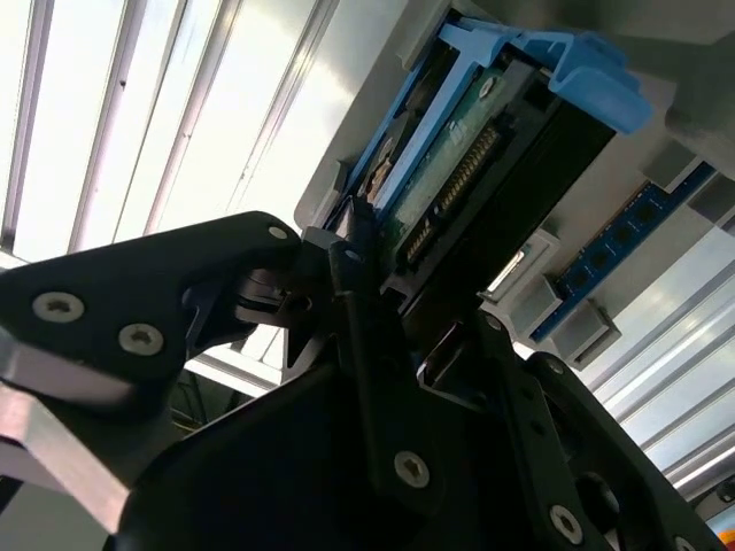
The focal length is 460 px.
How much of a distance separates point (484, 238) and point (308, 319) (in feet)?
0.148

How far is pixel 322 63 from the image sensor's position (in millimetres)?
227

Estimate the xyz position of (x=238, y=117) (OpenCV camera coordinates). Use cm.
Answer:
(-6.8, -8.3, 24.2)

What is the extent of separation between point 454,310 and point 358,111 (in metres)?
0.152

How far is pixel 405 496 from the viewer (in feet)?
0.197

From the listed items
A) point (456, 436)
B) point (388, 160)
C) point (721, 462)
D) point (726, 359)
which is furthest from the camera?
point (721, 462)

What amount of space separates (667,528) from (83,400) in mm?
98

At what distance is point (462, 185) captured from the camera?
10.4 cm

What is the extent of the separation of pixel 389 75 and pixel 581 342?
0.638 feet

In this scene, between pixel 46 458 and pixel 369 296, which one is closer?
pixel 46 458

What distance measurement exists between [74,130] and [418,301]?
238 mm

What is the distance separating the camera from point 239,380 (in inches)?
13.41

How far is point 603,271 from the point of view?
9.80 inches

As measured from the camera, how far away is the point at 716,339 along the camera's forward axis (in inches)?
11.97

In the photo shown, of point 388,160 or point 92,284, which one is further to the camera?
point 388,160

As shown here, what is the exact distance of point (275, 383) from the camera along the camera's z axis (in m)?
0.347

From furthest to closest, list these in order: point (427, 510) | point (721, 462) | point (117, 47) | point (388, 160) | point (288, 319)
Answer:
point (721, 462) → point (117, 47) → point (388, 160) → point (288, 319) → point (427, 510)

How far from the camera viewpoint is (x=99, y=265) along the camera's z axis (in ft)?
0.247

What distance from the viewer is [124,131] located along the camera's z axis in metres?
0.249

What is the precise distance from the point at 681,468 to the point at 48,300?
0.464 meters

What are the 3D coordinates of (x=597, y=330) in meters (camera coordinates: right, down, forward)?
(0.139, 0.034, 0.272)

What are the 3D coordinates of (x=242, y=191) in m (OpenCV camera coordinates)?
(-0.071, -0.048, 0.264)

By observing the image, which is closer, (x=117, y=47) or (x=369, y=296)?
(x=369, y=296)
